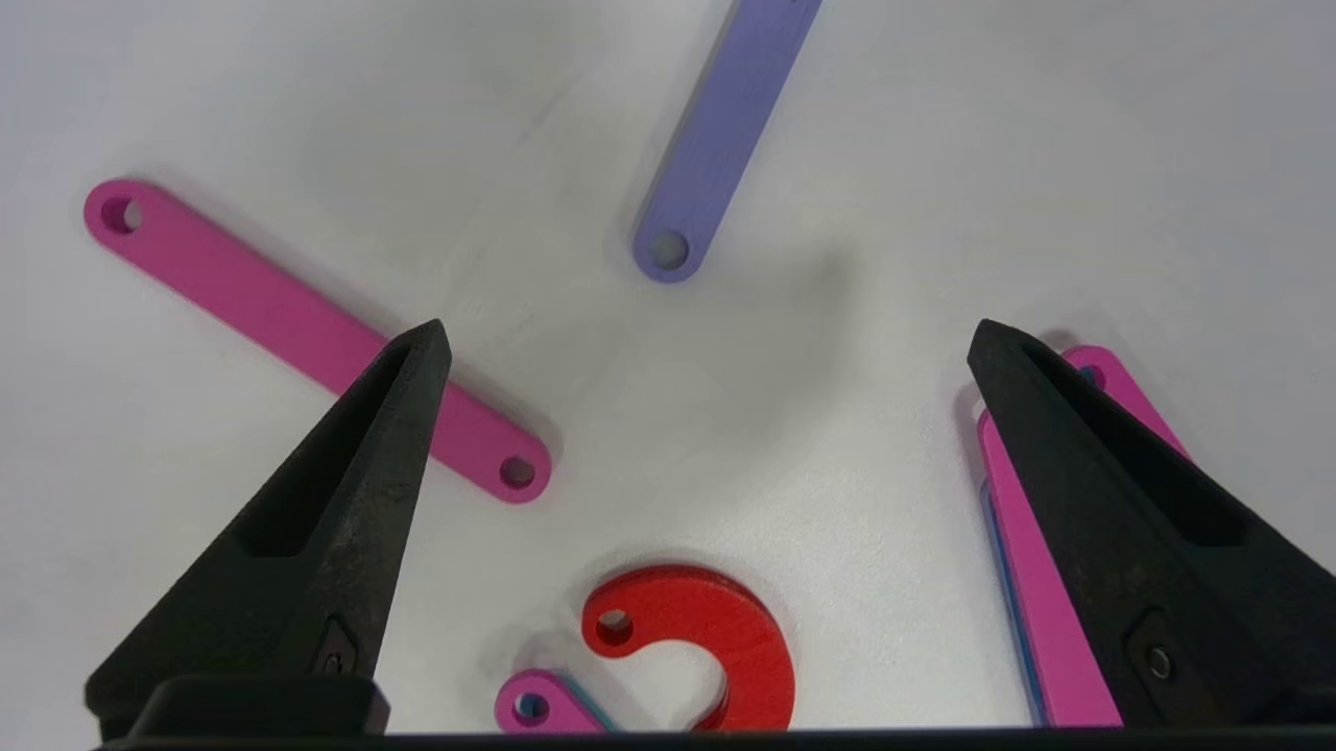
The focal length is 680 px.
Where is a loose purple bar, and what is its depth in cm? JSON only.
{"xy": [719, 137], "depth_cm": 16.5}
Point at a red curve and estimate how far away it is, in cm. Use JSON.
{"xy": [731, 632], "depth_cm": 18.1}
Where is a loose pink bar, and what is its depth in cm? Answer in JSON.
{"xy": [312, 335], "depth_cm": 16.6}
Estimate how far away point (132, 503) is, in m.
0.176
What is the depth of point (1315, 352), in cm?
18.4
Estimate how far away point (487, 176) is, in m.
0.171
